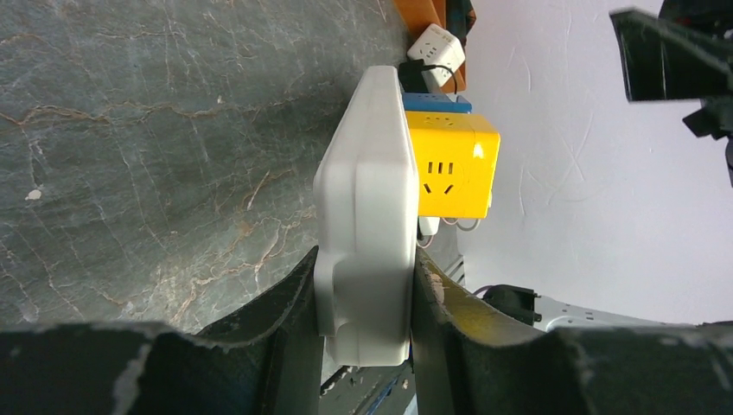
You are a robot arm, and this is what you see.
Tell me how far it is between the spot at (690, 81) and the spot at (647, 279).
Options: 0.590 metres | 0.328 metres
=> 0.590 metres
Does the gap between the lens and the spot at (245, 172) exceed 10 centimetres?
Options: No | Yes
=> Yes
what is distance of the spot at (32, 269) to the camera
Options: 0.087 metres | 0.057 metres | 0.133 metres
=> 0.133 metres
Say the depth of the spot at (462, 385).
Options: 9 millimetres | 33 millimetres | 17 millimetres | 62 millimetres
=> 62 millimetres
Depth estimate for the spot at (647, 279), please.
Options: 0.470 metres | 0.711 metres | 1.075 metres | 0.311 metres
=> 0.711 metres
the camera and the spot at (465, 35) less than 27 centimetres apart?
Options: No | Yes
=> No
